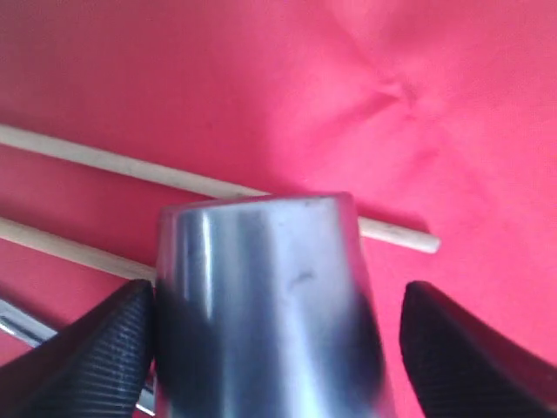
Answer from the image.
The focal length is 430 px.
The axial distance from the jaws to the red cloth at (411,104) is 6.6 cm.
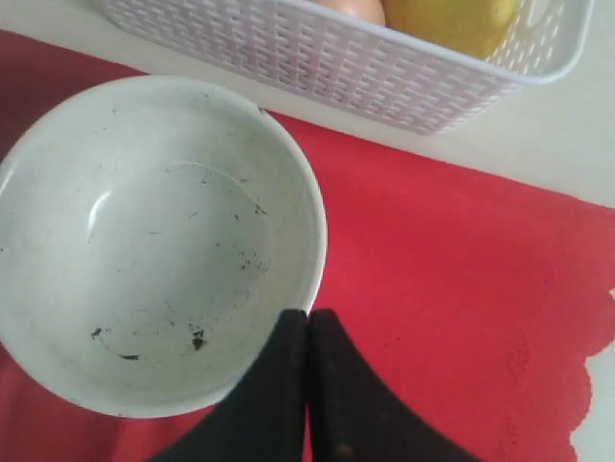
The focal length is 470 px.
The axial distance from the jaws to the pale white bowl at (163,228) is 10.6 cm.
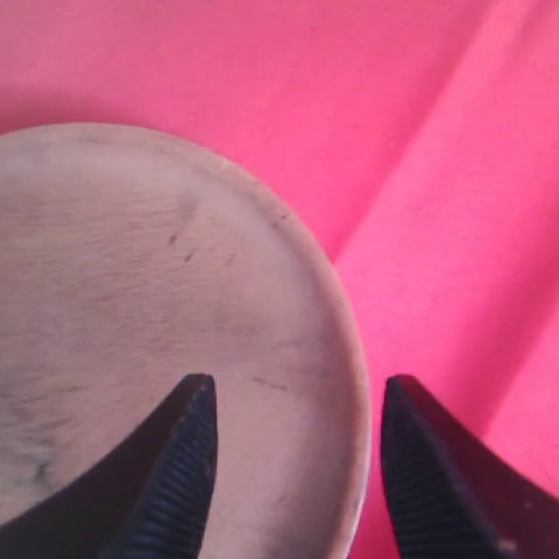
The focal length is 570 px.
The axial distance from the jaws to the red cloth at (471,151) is 6.6 cm.
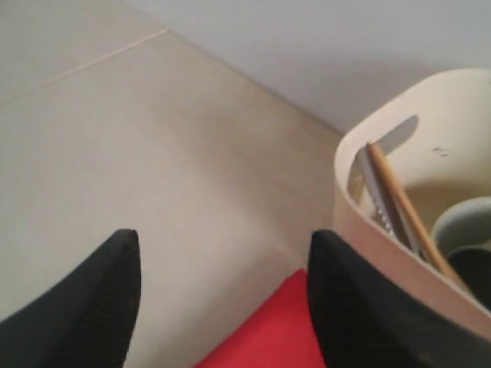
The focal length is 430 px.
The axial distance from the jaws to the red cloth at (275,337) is 13.8 cm.
